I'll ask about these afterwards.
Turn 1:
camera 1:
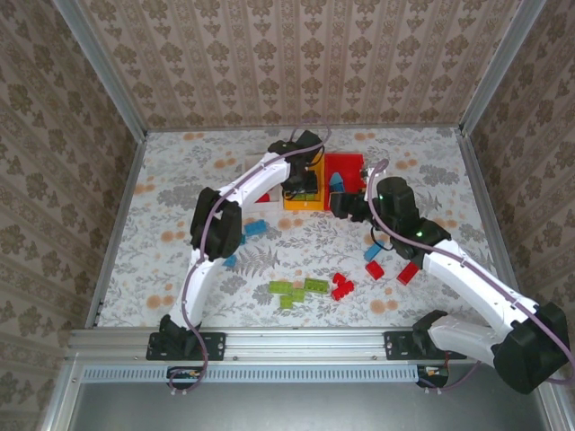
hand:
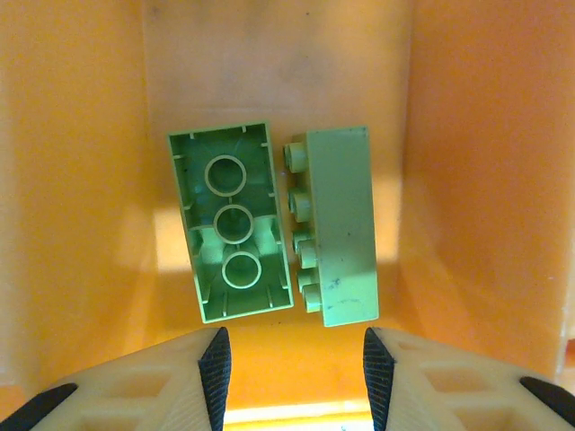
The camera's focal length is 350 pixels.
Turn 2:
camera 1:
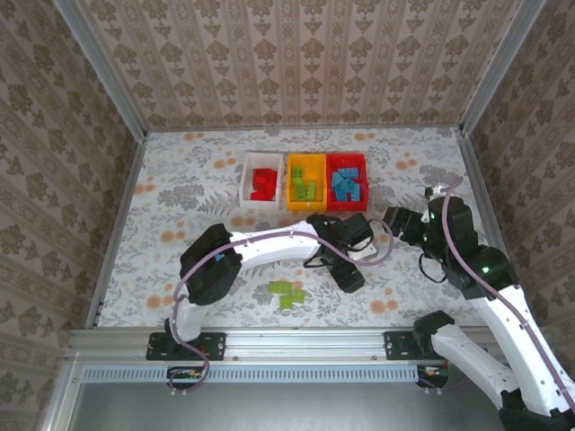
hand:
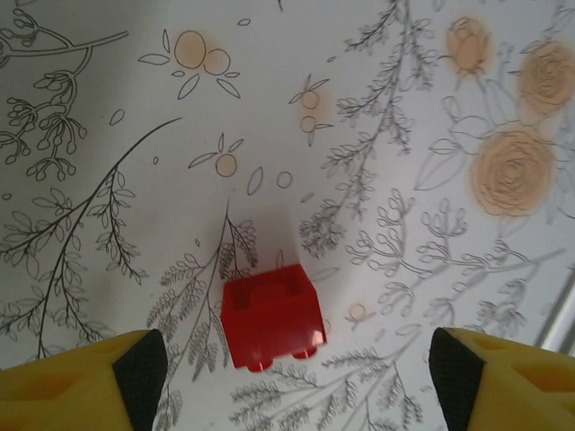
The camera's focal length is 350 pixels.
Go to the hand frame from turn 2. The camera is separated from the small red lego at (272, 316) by 4.4 inches.
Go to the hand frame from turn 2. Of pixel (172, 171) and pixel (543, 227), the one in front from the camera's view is pixel (172, 171).
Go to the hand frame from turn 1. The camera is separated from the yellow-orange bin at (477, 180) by 3.9 inches.
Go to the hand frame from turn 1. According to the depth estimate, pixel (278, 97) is 5.1 inches from the camera.
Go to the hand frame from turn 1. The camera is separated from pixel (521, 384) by 2.4 inches.
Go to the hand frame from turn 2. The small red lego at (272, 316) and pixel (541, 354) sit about 2.7 inches from each other.
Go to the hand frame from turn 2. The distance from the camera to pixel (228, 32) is 4.9 inches.
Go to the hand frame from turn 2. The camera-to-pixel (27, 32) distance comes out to 4.6 inches.
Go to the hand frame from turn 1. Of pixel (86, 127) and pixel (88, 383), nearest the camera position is pixel (88, 383).
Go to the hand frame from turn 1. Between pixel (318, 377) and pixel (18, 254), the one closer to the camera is pixel (18, 254).
